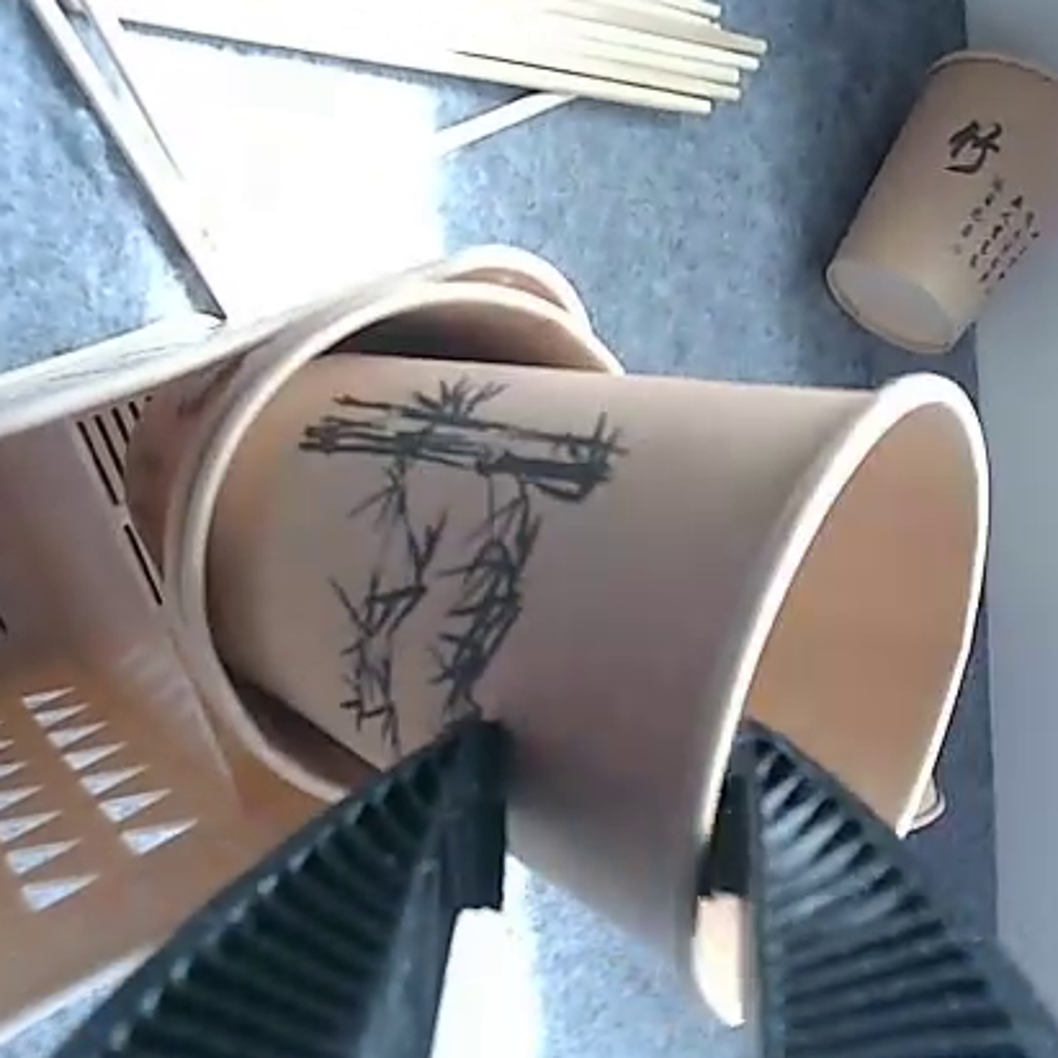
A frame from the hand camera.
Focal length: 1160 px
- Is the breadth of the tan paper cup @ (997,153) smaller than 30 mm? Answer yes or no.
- no
